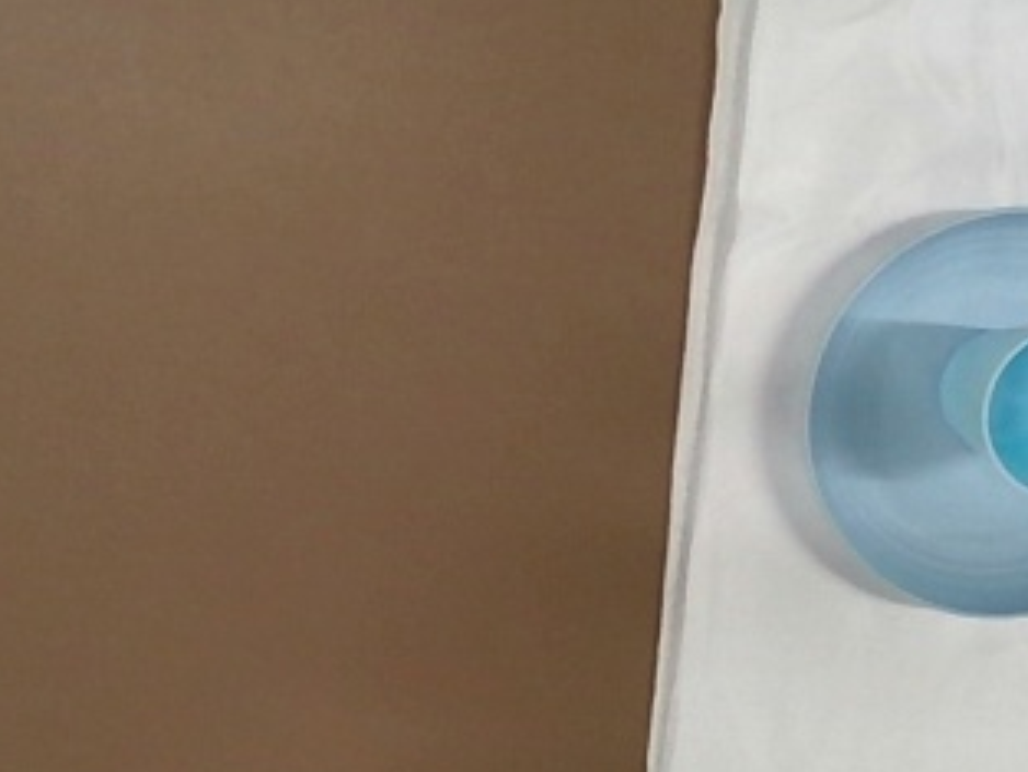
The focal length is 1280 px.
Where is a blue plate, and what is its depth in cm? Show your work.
Location: (921, 507)
Endpoints: (1014, 211), (1014, 612)
Apparent span = 612 − 211 = 401 px
True span ≈ 19.6 cm
Distance from the camera = focal length × true span / apparent span = 1280 × 19.6 / 401 = 62.6 cm
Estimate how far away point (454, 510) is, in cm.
63.8
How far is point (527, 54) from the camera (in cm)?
60.3
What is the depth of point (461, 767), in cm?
65.8
